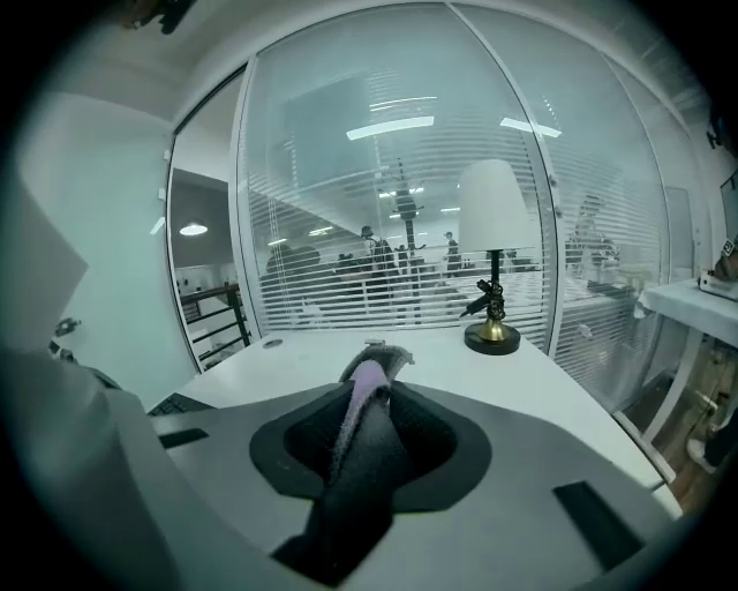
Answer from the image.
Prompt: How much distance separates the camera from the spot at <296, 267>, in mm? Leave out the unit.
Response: 568

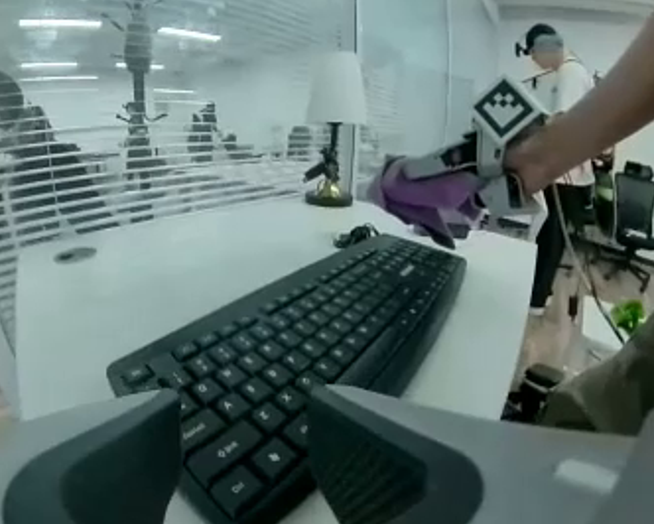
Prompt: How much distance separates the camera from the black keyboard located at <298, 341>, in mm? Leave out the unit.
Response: 228

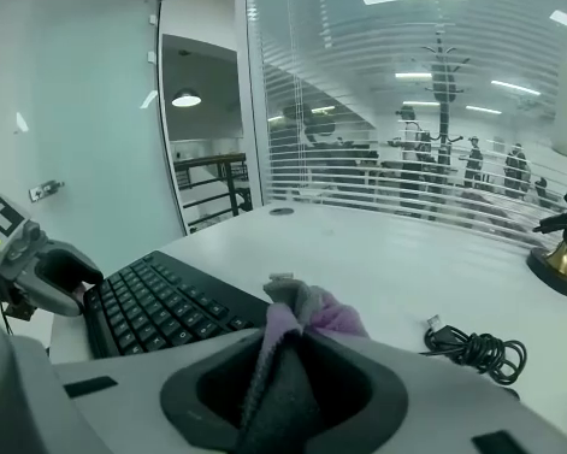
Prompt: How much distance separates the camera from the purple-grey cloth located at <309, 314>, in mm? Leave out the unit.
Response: 100

